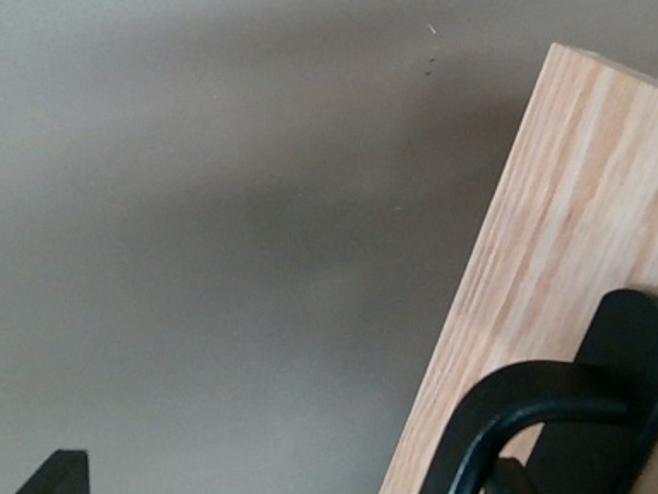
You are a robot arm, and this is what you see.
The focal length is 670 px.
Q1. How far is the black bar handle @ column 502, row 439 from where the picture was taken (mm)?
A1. Looks like 141 mm.

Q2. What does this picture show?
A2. It shows a piece of striped, light-coloured wood with a black handle attached, against a plain grey surface.

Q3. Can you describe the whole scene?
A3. A light wooden board with visible grain sits at an angle on the right side, with a curved black handle mounted on a black plate. The rest of the view is mostly a plain grey surface with soft shadows and a few tiny specks. A dark tip, probably part of the gripper, pokes in at the bottom left.

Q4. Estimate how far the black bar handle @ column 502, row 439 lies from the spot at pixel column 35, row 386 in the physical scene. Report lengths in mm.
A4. Close to 343 mm.

